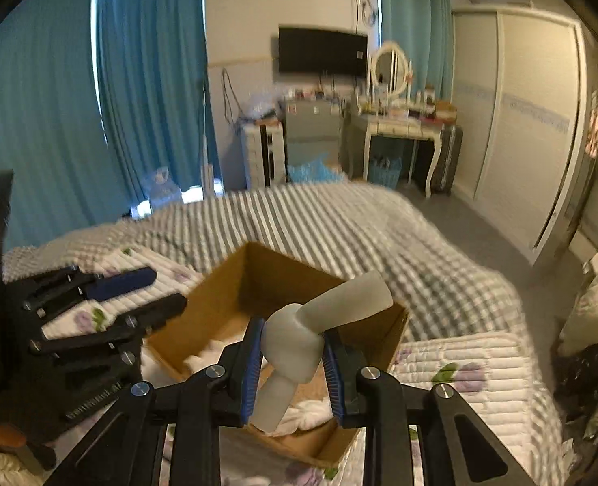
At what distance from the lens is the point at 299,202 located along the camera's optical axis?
22.37 inches

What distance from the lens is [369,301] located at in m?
0.09

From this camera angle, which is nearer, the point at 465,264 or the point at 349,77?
the point at 465,264

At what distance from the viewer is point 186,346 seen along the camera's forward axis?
260 mm

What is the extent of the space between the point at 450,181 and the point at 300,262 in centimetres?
235.7

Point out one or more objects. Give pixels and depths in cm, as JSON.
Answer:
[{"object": "knotted grey sock", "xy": [292, 348], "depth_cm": 10.1}]

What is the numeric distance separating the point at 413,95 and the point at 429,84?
0.836ft

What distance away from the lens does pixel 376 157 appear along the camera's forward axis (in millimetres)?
2052

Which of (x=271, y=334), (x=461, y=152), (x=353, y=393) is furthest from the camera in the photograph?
(x=461, y=152)

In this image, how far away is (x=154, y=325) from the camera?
124 mm

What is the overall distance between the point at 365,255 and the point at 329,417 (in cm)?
27.0

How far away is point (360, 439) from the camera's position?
217 millimetres

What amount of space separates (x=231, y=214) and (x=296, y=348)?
0.48 metres

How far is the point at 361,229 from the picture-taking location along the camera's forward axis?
0.47 meters

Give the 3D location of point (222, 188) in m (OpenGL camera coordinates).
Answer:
(-0.665, 0.482, -2.090)

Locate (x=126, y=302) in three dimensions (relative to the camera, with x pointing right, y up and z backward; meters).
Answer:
(-0.288, -0.094, -0.337)

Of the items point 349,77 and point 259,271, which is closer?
point 259,271

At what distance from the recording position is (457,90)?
174.5cm
